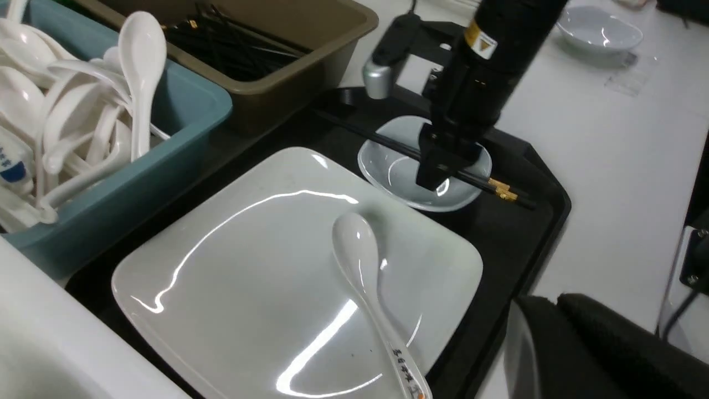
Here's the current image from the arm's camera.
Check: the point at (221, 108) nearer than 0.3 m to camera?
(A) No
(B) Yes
(A)
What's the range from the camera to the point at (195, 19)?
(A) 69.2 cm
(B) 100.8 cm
(A)
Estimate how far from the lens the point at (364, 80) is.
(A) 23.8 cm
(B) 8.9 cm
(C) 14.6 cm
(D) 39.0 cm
(D)
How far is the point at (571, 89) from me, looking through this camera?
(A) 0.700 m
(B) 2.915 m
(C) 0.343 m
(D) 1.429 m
(A)
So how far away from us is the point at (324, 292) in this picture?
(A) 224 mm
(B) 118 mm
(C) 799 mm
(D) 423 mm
(D)
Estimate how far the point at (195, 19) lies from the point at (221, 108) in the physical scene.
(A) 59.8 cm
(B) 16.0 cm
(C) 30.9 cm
(C)
